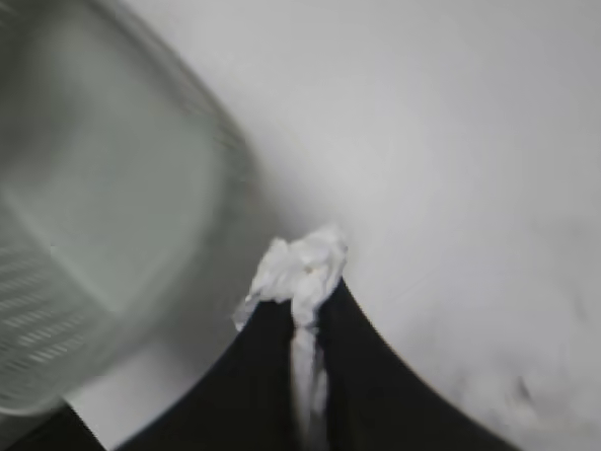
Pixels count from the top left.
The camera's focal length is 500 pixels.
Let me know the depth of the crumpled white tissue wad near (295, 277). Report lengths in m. 0.110 metres
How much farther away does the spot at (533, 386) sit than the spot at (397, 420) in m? 0.198 metres
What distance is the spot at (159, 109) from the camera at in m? 0.317 metres
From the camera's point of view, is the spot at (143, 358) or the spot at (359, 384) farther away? the spot at (143, 358)
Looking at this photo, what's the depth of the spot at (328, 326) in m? 0.093 metres
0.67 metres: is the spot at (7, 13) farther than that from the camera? no
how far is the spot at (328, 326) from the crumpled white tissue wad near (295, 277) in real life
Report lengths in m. 0.019 metres
